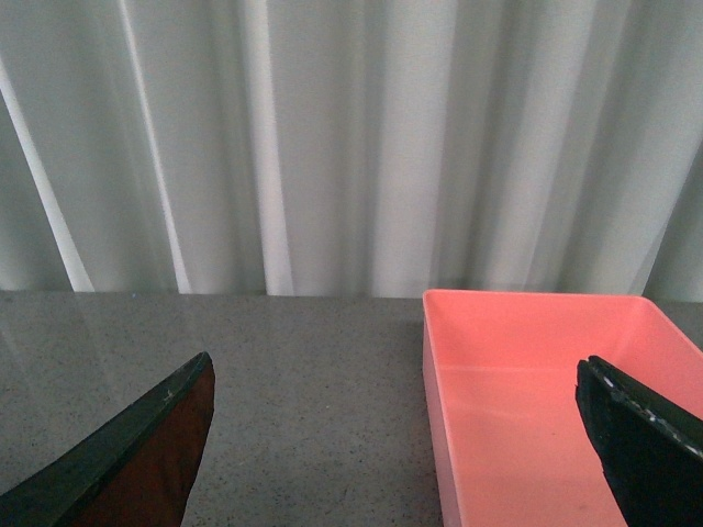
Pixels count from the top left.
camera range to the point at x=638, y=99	0.528m
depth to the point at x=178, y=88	0.522m
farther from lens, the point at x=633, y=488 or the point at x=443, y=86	The point at x=443, y=86
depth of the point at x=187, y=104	0.535m
